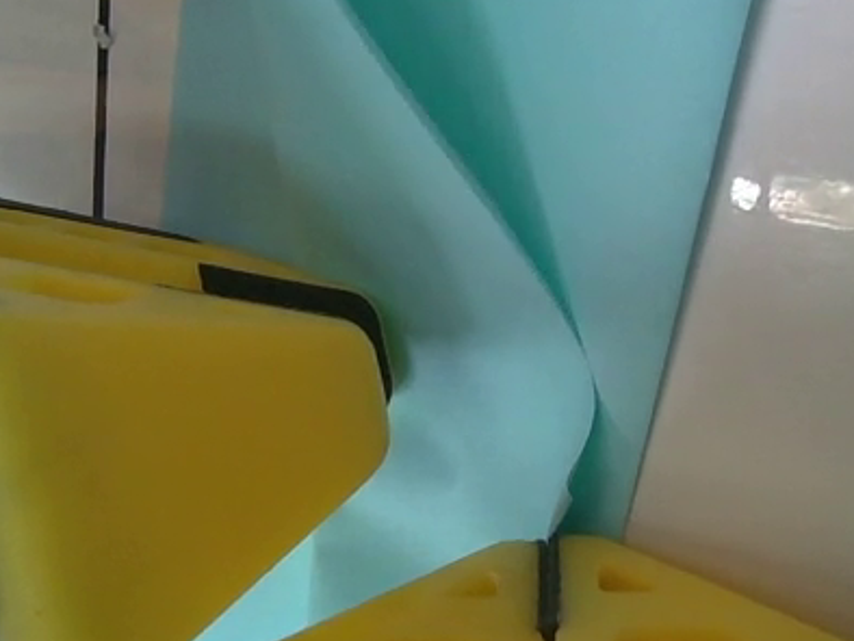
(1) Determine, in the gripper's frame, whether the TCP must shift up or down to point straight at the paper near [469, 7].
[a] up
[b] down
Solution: a
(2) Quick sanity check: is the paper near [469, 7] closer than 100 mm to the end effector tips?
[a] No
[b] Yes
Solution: b
